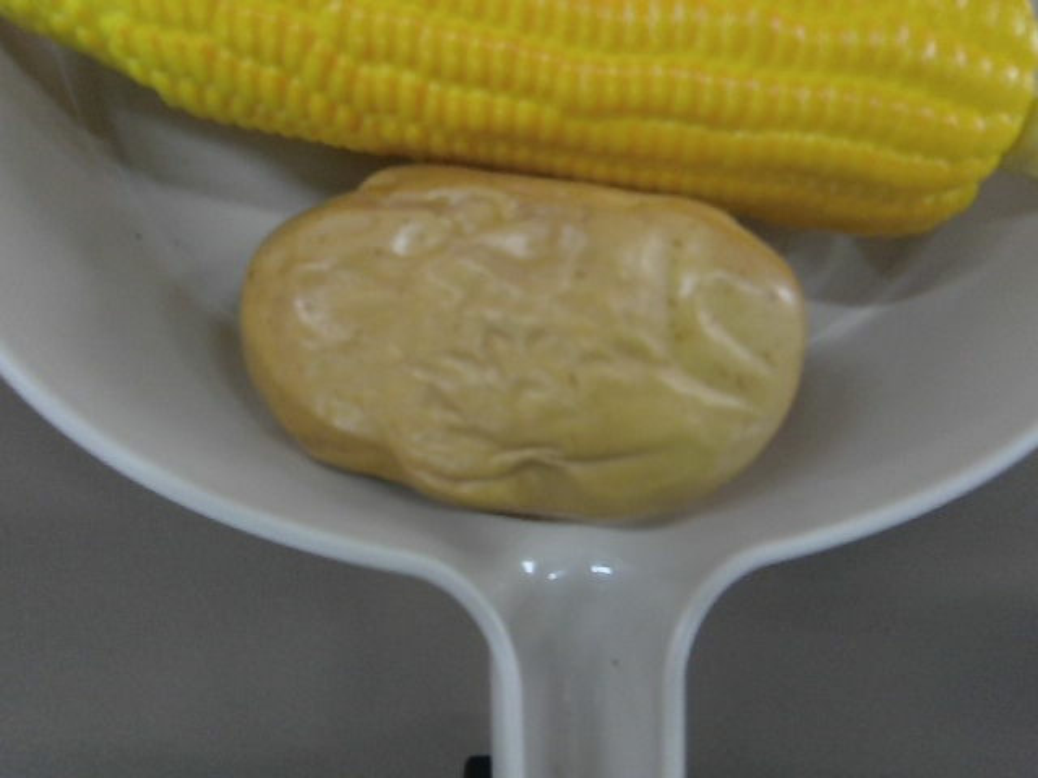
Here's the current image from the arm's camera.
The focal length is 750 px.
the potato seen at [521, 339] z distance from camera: 12.4 cm
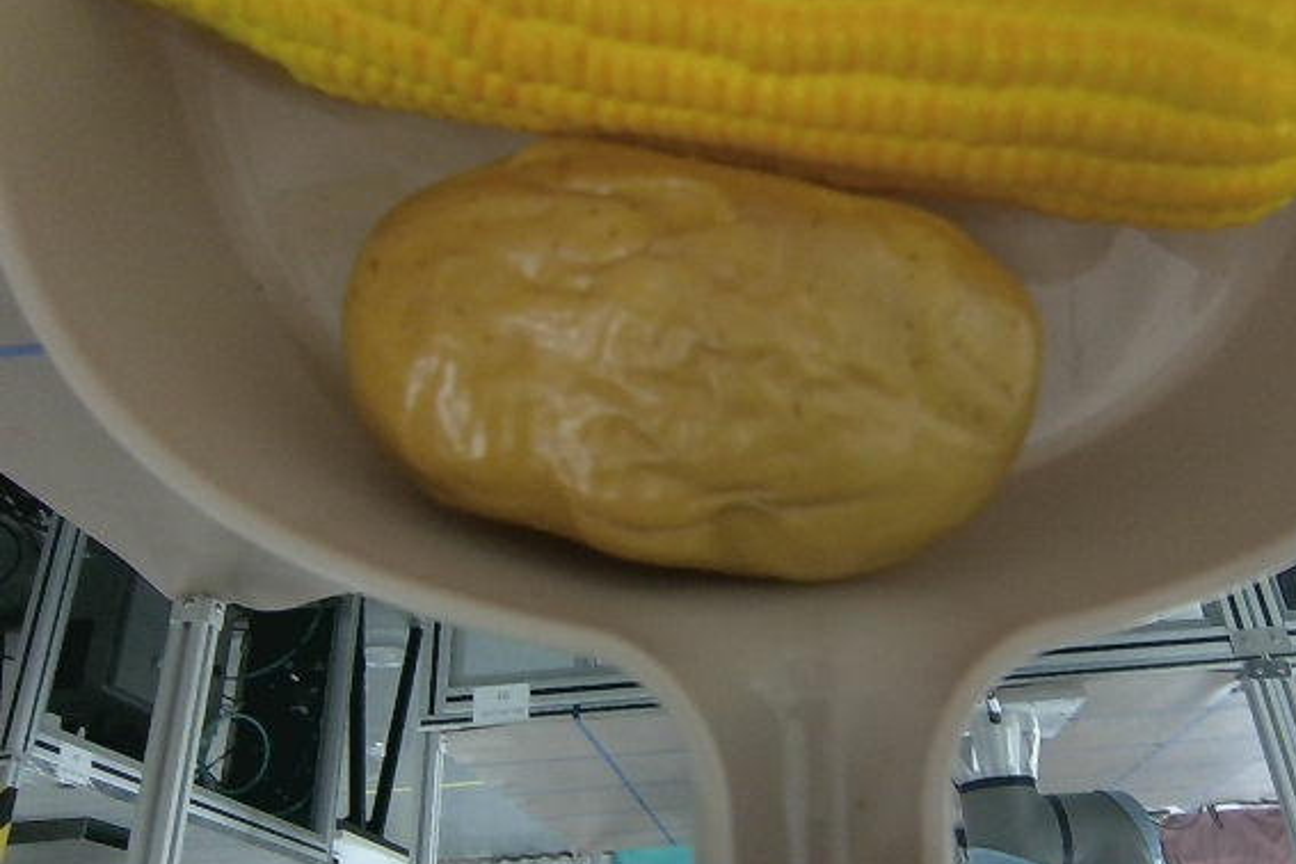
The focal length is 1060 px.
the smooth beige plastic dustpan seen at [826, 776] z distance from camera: 9.9 cm
